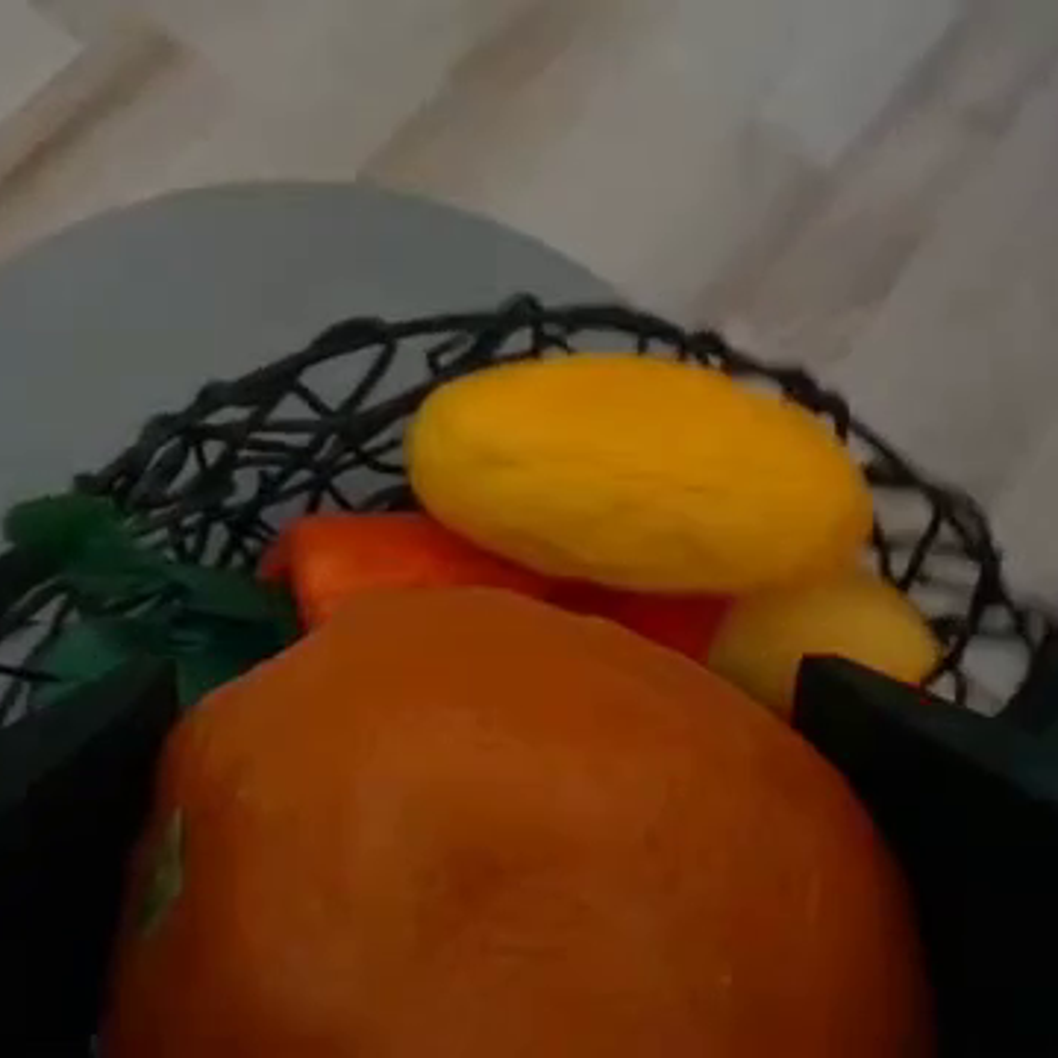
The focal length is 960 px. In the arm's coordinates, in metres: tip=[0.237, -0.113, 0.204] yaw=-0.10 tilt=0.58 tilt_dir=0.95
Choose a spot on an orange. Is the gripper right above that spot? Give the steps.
Orange: at (521, 839)
Where the gripper would land: (497, 703)
Offset right in the image: about -0.013 m, after correcting for the viewing angle (in raw pixels, the point is right of the landing spot)
Offset up in the image: about -0.008 m
Image right, in the arm's axes = (cos(yaw), sin(yaw)) = (cos(-0.10), sin(-0.10)) = (0.995, -0.100)
Image up, in the arm's axes = (-sin(yaw), cos(yaw)) = (0.100, 0.995)
Move = offset right * image right + offset up * image up = -0.013 * (0.995, -0.100) + (-0.008) * (0.100, 0.995) = (-0.014, -0.007) m
Goal = tip + move = (0.237, -0.113) + (-0.014, -0.007) = (0.223, -0.120) m
Distance to move = sqrt((-0.014)^2 + (-0.007)^2) = 0.016 m
Lined up (within 0.02 m)? 0.016 < 0.02, so yes
